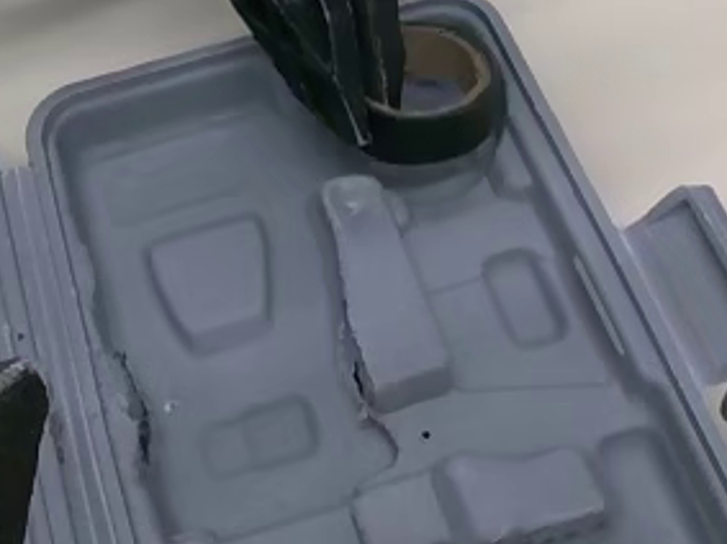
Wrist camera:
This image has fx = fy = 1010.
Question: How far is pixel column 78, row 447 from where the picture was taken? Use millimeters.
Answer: 207 millimeters from the camera.

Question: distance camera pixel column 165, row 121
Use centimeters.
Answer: Depth: 25.3 centimeters.

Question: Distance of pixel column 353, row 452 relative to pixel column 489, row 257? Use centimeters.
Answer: It comes to 5.5 centimeters.

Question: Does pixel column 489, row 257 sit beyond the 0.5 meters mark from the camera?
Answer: Nope.

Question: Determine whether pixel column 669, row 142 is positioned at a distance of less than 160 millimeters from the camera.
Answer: Nope.

